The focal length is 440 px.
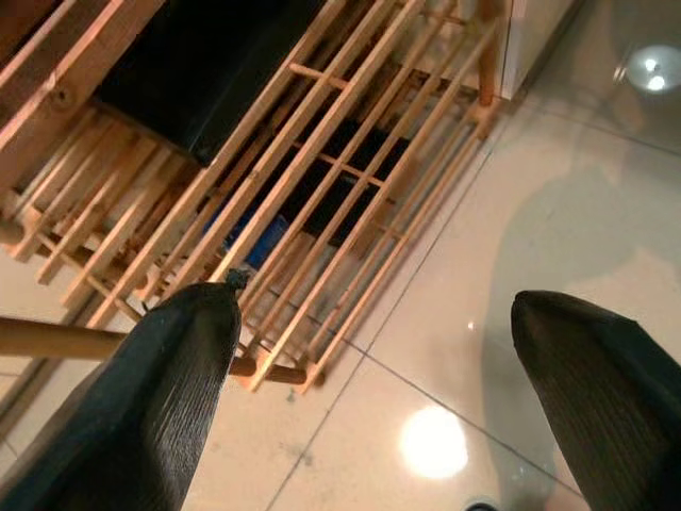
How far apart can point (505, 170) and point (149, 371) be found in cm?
77.2

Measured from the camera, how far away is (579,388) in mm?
76

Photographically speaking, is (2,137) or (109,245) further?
(109,245)

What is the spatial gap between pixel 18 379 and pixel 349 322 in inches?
27.36

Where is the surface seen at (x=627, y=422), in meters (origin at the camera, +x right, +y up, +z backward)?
(0.042, -0.025, -0.064)

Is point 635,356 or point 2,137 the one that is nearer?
point 635,356

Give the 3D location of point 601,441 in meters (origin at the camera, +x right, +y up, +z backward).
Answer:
(0.042, -0.031, -0.071)

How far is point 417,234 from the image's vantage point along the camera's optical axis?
29.93 inches

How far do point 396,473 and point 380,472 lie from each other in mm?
25

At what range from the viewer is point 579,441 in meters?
0.077

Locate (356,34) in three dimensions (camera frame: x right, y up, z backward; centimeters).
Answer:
(1.2, 20.8, -40.8)

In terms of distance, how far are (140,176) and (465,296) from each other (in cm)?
50.4

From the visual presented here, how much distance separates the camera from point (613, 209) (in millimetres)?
681

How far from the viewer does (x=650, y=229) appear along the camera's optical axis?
656 millimetres

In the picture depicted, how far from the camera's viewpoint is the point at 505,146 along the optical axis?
2.509 feet

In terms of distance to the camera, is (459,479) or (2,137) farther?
(459,479)

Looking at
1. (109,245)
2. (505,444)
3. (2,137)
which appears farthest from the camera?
(505,444)

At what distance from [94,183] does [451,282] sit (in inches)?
20.94

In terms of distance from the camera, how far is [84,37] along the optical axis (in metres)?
0.243

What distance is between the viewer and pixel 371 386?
2.314 ft

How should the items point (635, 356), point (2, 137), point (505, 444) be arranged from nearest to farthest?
point (635, 356) → point (2, 137) → point (505, 444)

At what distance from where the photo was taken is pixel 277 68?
40.1cm
